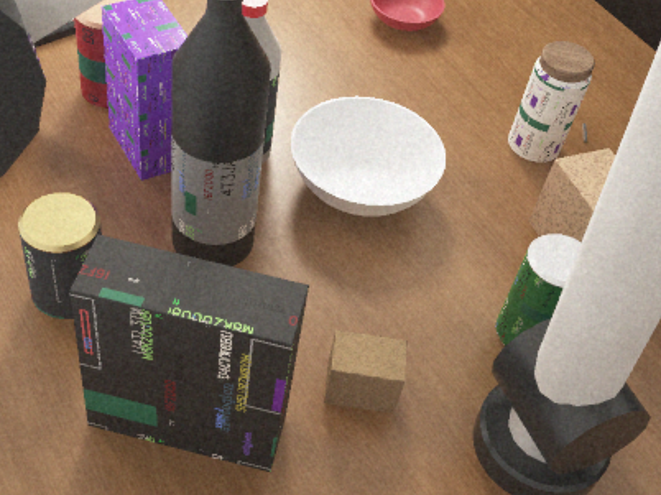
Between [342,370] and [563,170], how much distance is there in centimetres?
33.8

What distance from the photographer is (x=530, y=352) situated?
31.68 inches

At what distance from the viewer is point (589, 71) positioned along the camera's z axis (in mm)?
1060

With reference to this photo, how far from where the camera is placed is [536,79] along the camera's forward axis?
108.1 centimetres

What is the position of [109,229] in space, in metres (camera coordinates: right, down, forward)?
(-0.237, -0.019, 1.001)

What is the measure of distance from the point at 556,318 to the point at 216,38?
359 mm

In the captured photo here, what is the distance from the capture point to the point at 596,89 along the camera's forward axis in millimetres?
1265

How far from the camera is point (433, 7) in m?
1.315

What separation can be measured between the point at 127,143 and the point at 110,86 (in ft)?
0.215

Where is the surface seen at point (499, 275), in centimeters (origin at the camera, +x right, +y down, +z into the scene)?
(18.2, 3.0, 102.9)

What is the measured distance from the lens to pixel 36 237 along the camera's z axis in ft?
2.757

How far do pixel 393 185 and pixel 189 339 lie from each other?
1.459 feet

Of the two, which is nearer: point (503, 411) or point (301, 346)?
point (503, 411)

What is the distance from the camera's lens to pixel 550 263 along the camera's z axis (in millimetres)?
883

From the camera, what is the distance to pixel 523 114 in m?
1.119

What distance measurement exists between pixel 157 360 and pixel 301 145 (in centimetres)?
40.1

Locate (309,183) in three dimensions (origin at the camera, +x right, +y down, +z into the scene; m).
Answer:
(-0.022, -0.068, 1.010)

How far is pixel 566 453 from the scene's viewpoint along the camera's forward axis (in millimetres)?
779

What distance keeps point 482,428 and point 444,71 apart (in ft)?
1.818
